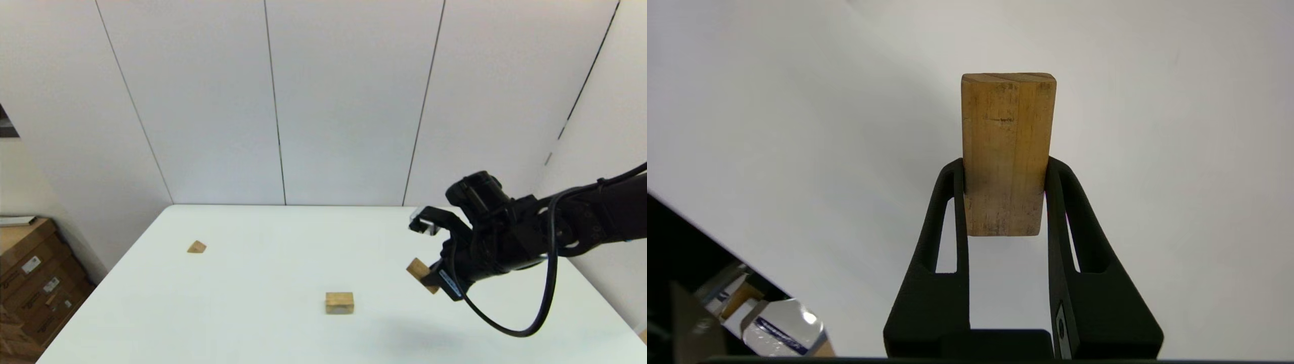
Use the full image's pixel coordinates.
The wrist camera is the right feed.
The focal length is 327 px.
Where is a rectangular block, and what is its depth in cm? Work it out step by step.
Location: (1007, 151)
Endpoints: (963, 154), (1048, 154)
Span in the image = 1048 - 963 = 85 px
Real span: about 3.2 cm
Distance = focal length * real span / span in the image = 327 * 3.2 / 85 = 12.3 cm
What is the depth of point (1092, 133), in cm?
27.2
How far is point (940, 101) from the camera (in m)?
0.260
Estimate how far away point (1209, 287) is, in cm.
30.6
